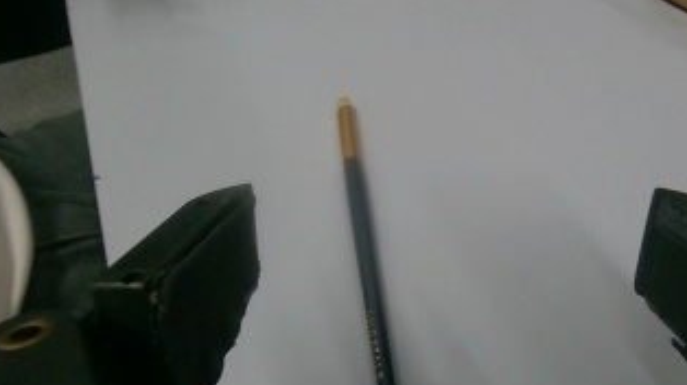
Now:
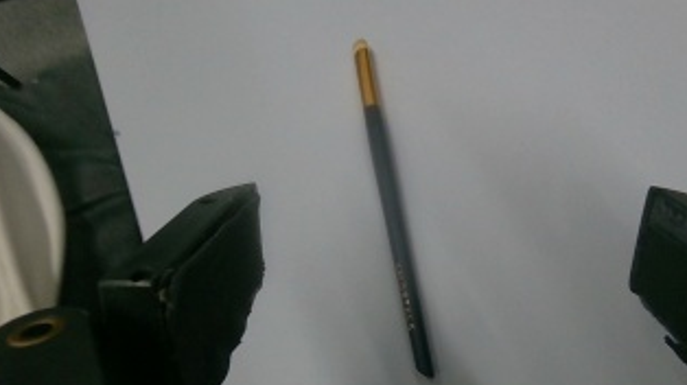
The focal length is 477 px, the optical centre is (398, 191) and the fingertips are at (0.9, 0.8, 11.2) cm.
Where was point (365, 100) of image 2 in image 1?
[345, 153]
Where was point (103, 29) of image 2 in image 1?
[98, 78]
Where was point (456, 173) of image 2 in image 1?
[430, 224]
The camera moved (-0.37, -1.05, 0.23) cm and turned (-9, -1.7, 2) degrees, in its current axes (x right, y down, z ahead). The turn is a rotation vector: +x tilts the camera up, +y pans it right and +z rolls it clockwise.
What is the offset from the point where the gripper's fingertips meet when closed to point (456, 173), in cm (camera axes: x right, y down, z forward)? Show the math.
In image 1: (430, 224)
Lens distortion: small
Corrected for the turn = (430, 224) rotated by (9, 1.7, -2) degrees = (444, 148)
Shift in y = 148 − 173 = -25 px
Pixels from centre = 148 − 191 = -43 px
Depth = (focal length × move down − pixels from centre × move ahead) / shift = (477 × (-1.05) − (-43) × 0.23) / (-25) = (-500.85 − (-9.89)) / (-25) = -490.96 / (-25) = 19.6 cm
Right of the camera = (x − centre x) × depth / focal length = (456 − 398) × 19.6 / 477 = 2.4 cm
Down from the camera = (y − centre y) × depth / focal length = (173 − 191) × 19.6 / 477 = -0.7 cm
Offset = (right, down, depth) − fingertips = (2.4, -0.7, 19.6) − (0.9, 0.8, 11.2) = (1.5, -1.5, 8.4) cm
Between the fingers? no
